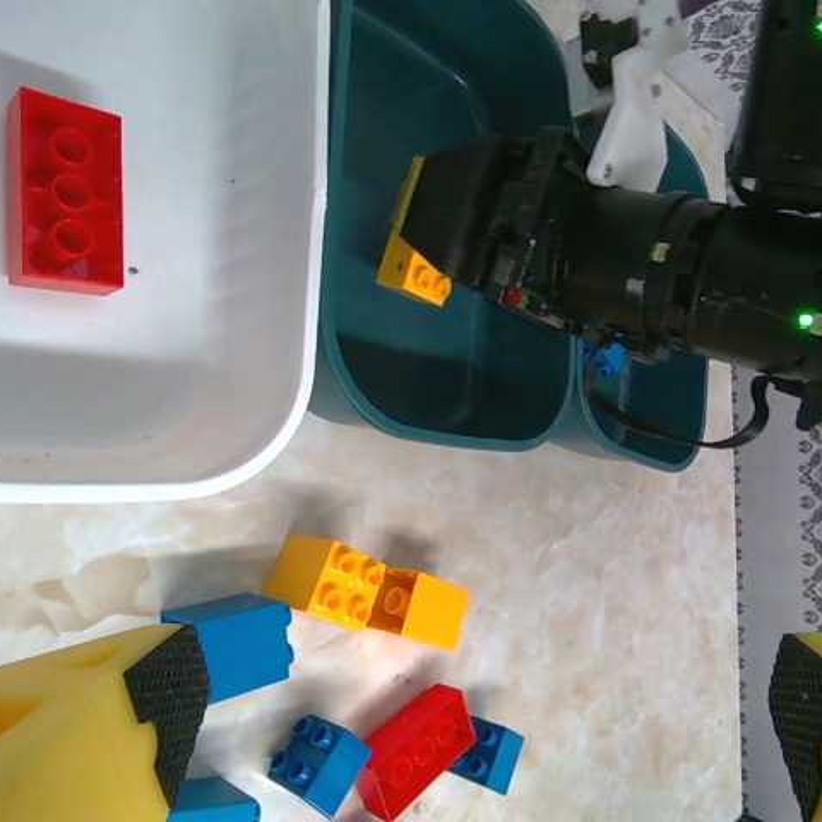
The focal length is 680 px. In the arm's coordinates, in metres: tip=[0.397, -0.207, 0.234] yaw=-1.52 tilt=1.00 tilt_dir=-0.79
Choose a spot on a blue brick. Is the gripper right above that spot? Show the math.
Blue brick: pixel (242, 629)
Going straight down, the gripper lands at: (22, 568)
Gap right in the image ~ 0.067 m
Gap up in the image ~ -0.024 m
Image right, in the arm's axes = (cos(yaw), sin(yaw)) = (cos(-1.52), sin(-1.52)) = (0.051, -0.999)
Image up, in the arm's axes = (-sin(yaw), cos(yaw)) = (0.999, 0.051)
Move = gap right * image right + gap up * image up = 0.067 * (0.051, -0.999) + (-0.024) * (0.999, 0.051) = (-0.021, -0.068) m
Target = tip + move = (0.397, -0.207) + (-0.021, -0.068) = (0.376, -0.275) m
Length of the move = sqrt((-0.021)**2 + (-0.068)**2) = 0.071 m
Lined up (within 0.02 m)? 0.071 >= 0.02, so no
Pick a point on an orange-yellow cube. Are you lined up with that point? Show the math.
Orange-yellow cube: pixel (416, 607)
Going straight down, the gripper lands at: (22, 568)
Gap right in the image ~ 0.158 m
Gap up in the image ~ -0.024 m
Image right, in the arm's axes = (cos(yaw), sin(yaw)) = (cos(-1.52), sin(-1.52)) = (0.051, -0.999)
Image up, in the arm's axes = (-sin(yaw), cos(yaw)) = (0.999, 0.051)
Move = gap right * image right + gap up * image up = 0.158 * (0.051, -0.999) + (-0.024) * (0.999, 0.051) = (-0.016, -0.159) m
Target = tip + move = (0.397, -0.207) + (-0.016, -0.159) = (0.381, -0.366) m
Length of the move = sqrt((-0.016)**2 + (-0.159)**2) = 0.160 m
Lined up (within 0.02 m)? 0.160 >= 0.02, so no
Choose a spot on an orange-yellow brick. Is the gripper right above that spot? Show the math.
Orange-yellow brick: pixel (321, 577)
Going straight down, the gripper lands at: (22, 568)
Gap right in the image ~ 0.098 m
Gap up in the image ~ -0.006 m
Image right, in the arm's axes = (cos(yaw), sin(yaw)) = (cos(-1.52), sin(-1.52)) = (0.051, -0.999)
Image up, in the arm's axes = (-sin(yaw), cos(yaw)) = (0.999, 0.051)
Move = gap right * image right + gap up * image up = 0.098 * (0.051, -0.999) + (-0.006) * (0.999, 0.051) = (-0.001, -0.098) m
Target = tip + move = (0.397, -0.207) + (-0.001, -0.098) = (0.396, -0.305) m
Length of the move = sqrt((-0.001)**2 + (-0.098)**2) = 0.098 m
Lined up (within 0.02 m)? 0.098 >= 0.02, so no
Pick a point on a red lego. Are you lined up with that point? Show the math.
Red lego: pixel (62, 144)
Going straight down, the gripper lands at: (22, 568)
Gap right in the image ~ -0.009 m (as if seen from straight overhead; perspective puts the point's pixel right of the landing spot)
Gap up in the image ~ 0.146 m
Image right, in the arm's axes = (cos(yaw), sin(yaw)) = (cos(-1.52), sin(-1.52)) = (0.051, -0.999)
Image up, in the arm's axes = (-sin(yaw), cos(yaw)) = (0.999, 0.051)
Move = gap right * image right + gap up * image up = -0.009 * (0.051, -0.999) + 0.146 * (0.999, 0.051) = (0.145, 0.016) m
Target = tip + move = (0.397, -0.207) + (0.145, 0.016) = (0.542, -0.191) m
Length of the move = sqrt(0.145**2 + 0.016**2) = 0.146 m
Lined up (within 0.02 m)? 0.146 >= 0.02, so no
